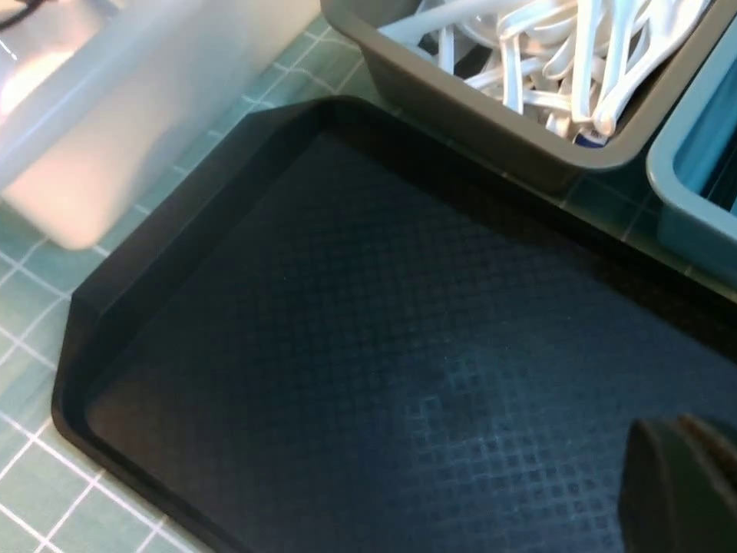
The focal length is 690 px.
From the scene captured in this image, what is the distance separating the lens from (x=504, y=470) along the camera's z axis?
16.39 inches

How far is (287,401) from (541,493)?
165mm

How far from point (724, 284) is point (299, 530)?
321 mm

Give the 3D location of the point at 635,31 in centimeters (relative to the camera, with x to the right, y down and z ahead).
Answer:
(18.6, -17.0, 47.8)

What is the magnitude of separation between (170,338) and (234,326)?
0.041 meters

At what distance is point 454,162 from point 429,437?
7.98 inches

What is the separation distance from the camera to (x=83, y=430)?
43.4 centimetres

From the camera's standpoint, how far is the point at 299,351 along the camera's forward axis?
455mm

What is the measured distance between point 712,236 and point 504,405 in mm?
163

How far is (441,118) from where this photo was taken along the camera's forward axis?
0.496 m

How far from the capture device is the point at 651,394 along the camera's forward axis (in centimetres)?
43.4

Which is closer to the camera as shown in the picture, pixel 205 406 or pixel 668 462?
pixel 668 462

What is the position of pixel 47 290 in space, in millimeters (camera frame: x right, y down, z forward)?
(-212, 10, 483)

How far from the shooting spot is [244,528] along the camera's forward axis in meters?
0.408

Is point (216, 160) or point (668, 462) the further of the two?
point (216, 160)

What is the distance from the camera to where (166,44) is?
1.407 feet

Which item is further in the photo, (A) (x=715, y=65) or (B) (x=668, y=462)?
(A) (x=715, y=65)

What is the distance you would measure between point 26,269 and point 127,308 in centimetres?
8.9

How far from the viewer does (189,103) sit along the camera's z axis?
49.0 cm

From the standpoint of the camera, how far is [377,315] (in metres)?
0.464

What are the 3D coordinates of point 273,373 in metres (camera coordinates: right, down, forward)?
(-0.060, 0.062, 0.449)
